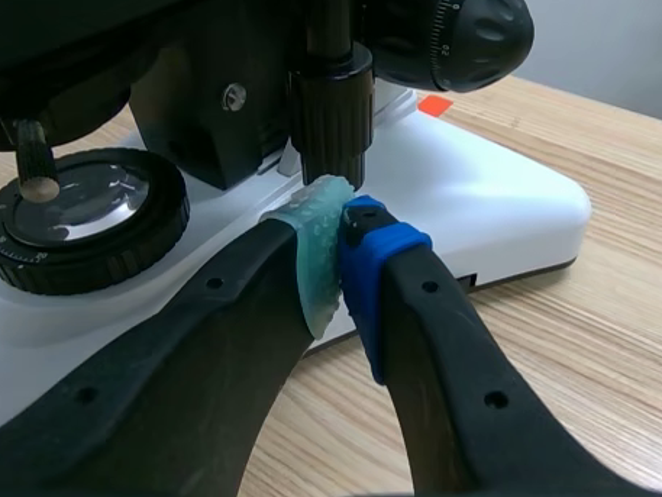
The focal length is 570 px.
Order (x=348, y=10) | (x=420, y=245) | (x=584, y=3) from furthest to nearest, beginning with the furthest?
(x=584, y=3) > (x=348, y=10) > (x=420, y=245)

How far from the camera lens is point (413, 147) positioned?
264mm

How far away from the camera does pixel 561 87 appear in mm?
1240

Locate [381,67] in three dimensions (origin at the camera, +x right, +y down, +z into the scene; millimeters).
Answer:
(19, -68, 208)

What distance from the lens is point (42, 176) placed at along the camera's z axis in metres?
0.125

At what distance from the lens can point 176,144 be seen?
0.710 feet

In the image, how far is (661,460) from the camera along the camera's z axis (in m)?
0.209

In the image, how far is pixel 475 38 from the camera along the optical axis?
18.7cm

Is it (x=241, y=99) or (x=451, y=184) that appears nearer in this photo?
(x=241, y=99)

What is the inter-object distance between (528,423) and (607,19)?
126.2 cm

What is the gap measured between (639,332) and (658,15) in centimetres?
106.0

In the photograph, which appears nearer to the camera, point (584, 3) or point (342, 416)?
point (342, 416)

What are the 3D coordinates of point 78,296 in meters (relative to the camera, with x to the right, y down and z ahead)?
(-0.078, 0.014, 0.186)

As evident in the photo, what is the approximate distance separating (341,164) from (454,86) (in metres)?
0.059

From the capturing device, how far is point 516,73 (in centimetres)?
126.7

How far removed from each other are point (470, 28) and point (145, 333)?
153 mm

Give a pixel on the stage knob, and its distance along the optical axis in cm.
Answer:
(331, 112), 16.6 cm

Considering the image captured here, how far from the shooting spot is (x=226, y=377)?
90 millimetres
